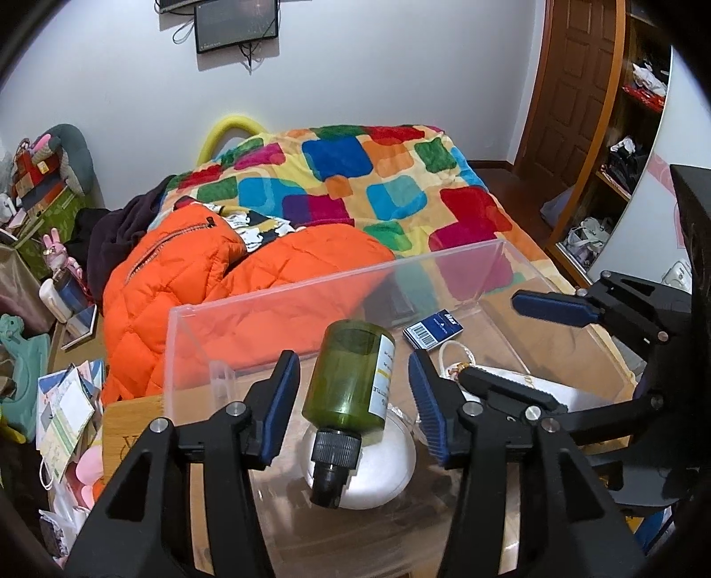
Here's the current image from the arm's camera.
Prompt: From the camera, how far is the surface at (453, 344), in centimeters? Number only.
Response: 22

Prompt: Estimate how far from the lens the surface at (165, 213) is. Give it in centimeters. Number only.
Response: 53

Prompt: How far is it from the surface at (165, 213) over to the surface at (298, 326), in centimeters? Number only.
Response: 59

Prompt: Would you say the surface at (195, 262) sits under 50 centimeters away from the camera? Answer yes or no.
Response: Yes

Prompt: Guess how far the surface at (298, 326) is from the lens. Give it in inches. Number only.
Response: 7

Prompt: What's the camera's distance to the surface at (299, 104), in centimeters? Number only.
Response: 122

